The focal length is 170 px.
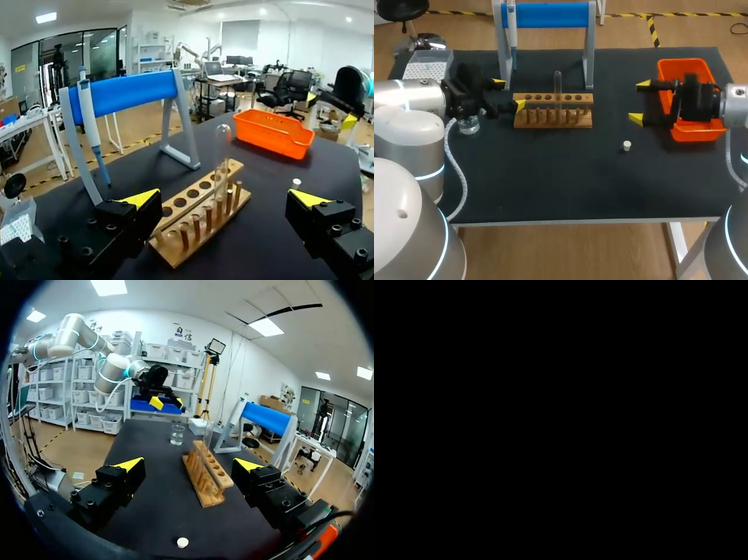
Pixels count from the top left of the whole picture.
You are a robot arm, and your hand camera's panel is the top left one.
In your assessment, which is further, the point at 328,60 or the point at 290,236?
the point at 328,60

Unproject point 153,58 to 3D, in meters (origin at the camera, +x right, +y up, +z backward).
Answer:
(-1.068, 2.323, -4.548)

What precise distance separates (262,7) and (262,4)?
327 millimetres

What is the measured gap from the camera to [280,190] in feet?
1.239

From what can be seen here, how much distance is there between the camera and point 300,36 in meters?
3.478

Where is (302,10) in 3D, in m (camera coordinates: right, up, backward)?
(2.579, 3.129, -2.541)

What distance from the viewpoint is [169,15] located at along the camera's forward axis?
431.1 cm

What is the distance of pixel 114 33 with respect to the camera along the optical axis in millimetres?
4674

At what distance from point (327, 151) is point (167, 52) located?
16.916ft

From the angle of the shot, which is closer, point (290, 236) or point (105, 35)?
point (290, 236)

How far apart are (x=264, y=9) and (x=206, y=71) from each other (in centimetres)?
302.1

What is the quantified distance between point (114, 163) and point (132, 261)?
0.335 meters

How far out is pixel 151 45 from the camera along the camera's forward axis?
4.213m

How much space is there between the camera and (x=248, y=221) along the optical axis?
0.315m

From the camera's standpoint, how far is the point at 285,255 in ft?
0.735

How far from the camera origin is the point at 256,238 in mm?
274
